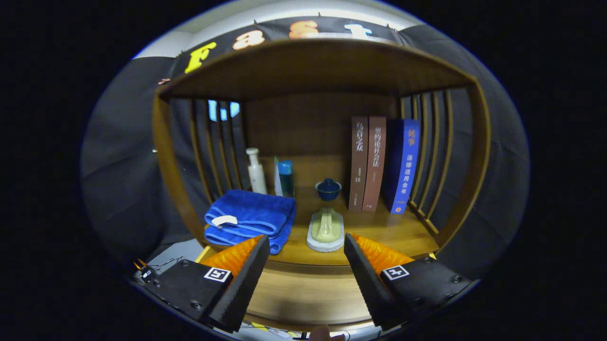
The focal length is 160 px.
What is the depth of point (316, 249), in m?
0.264
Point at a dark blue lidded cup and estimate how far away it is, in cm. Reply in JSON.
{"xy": [327, 189], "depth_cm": 42.8}
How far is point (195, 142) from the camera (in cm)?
27.5
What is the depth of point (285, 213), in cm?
30.8
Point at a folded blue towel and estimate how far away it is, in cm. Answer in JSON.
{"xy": [251, 218], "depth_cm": 28.3}
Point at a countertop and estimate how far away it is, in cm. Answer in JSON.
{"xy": [379, 227], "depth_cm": 31.2}
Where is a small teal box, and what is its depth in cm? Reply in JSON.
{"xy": [284, 177], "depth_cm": 41.2}
